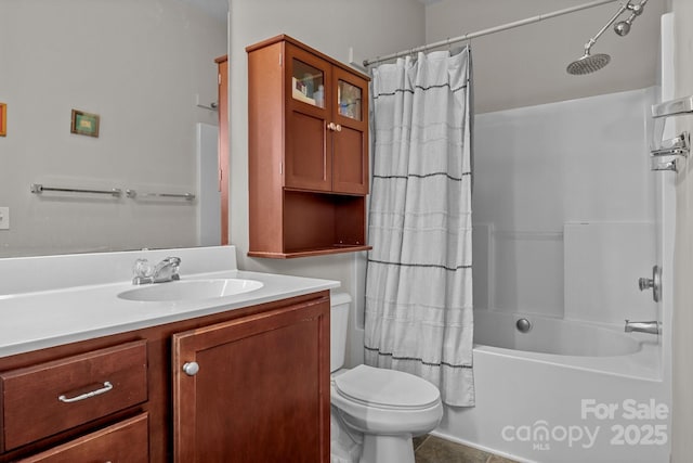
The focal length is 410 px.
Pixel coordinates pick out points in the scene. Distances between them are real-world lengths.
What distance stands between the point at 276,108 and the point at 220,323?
3.21 ft

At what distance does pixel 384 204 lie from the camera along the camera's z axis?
2199 millimetres

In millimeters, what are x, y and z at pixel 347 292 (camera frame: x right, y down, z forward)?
(3, 348, 2326)

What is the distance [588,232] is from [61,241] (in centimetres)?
265

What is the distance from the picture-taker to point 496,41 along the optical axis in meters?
2.86

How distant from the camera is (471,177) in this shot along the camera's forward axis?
1980mm

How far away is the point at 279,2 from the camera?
193 centimetres

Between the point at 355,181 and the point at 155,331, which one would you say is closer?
the point at 155,331

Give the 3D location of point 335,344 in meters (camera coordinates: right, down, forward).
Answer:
(-0.05, 0.53, 1.90)

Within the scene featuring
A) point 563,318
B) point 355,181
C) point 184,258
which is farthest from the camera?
point 563,318

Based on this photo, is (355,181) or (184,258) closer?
(184,258)

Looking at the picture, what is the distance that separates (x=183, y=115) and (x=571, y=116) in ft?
7.52

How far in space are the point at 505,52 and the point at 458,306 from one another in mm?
1911

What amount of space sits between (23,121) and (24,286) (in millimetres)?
473

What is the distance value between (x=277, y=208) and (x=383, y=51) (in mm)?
1568

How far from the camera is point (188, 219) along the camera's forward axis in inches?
62.7

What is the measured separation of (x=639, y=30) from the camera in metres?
2.39

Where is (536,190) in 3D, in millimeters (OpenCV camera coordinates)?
(1258, -272, 2686)

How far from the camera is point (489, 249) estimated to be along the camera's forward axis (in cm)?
285

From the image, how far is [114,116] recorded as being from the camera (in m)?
1.37

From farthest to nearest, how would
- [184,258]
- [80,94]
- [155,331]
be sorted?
1. [184,258]
2. [80,94]
3. [155,331]

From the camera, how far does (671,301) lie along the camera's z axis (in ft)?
5.08

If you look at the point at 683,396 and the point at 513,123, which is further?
the point at 513,123
